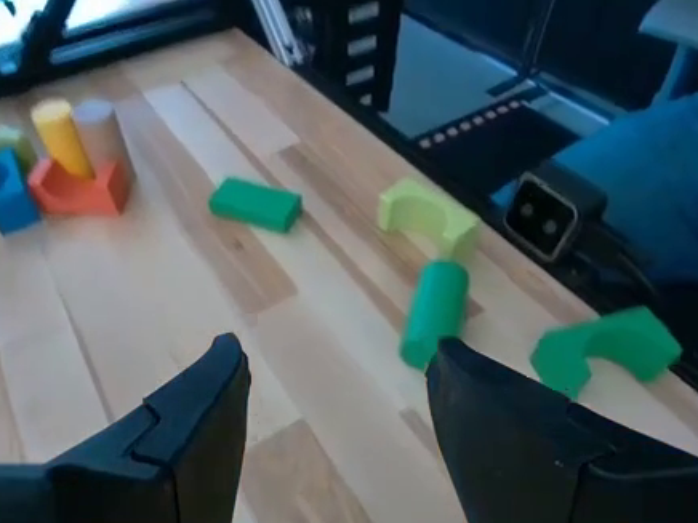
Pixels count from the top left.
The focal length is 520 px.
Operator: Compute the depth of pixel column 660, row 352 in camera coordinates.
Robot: It's 281 mm away.
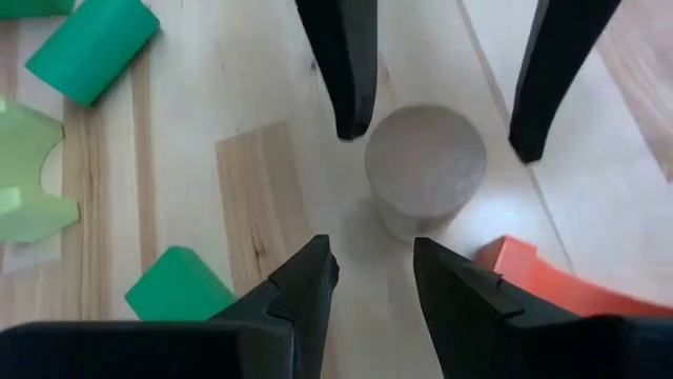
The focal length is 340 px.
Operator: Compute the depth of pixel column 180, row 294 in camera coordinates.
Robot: It's 134 mm away.
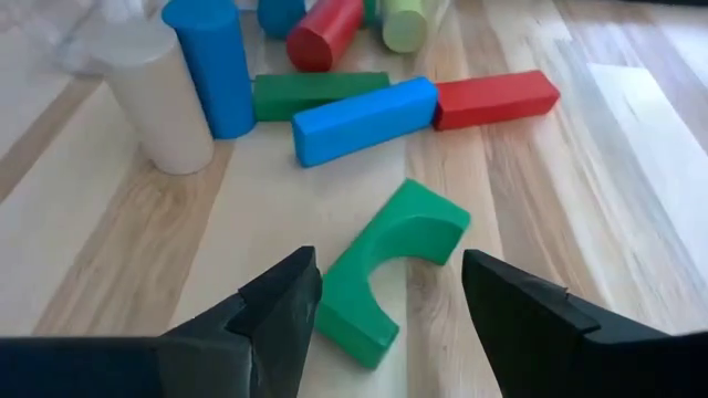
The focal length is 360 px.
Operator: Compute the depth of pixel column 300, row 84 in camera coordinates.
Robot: It's 192 mm away.
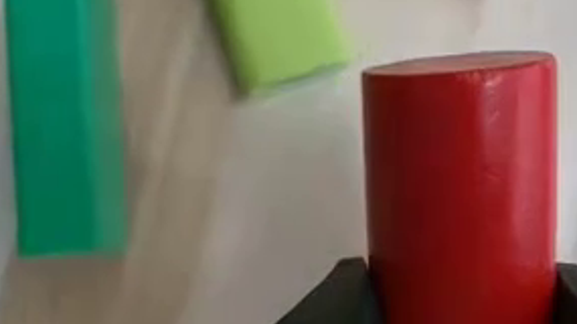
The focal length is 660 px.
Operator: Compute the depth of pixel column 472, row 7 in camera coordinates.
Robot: It's 165 mm away.
